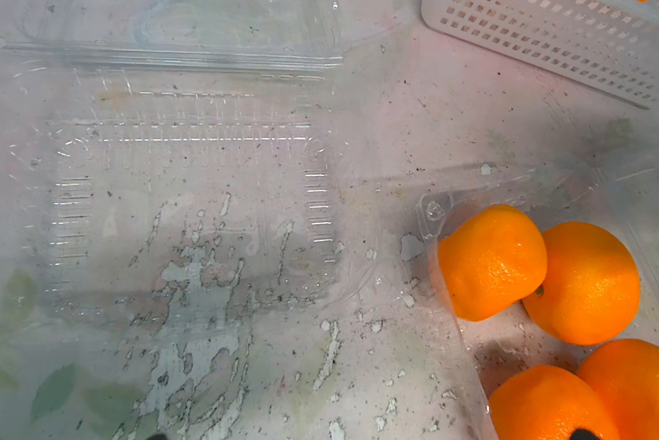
how much further forward from fingertips to the orange located at (x=545, y=404)
[A] 2 cm [B] 4 cm [C] 19 cm [D] 9 cm
D

Would the hand remain short of the white basket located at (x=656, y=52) following a 15 cm forward move along its axis?
[A] Yes [B] No
A

how far left or right do the fingers have to go to be in line with the orange located at (x=545, y=404)
[A] 10 cm to the right [B] 10 cm to the left
A

Please report the left/right offset of the white basket from the gripper.
[A] 25 cm to the right [B] 25 cm to the left
A

From the end effector's own viewpoint, up or down to point at the white basket?
[A] up [B] down
A

